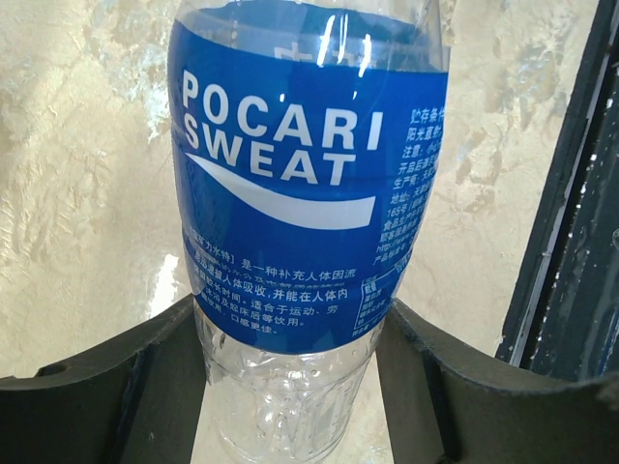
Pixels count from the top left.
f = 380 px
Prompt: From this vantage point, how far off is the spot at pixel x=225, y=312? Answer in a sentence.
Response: The camera sees the spot at pixel x=225, y=312 at a depth of 0.099 m.

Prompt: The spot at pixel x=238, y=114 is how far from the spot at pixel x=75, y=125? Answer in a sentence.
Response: Going straight from the spot at pixel x=75, y=125 to the spot at pixel x=238, y=114 covers 0.199 m.

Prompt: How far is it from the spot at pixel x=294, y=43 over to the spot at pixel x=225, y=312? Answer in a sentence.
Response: A straight line from the spot at pixel x=294, y=43 to the spot at pixel x=225, y=312 would be 0.066 m long.

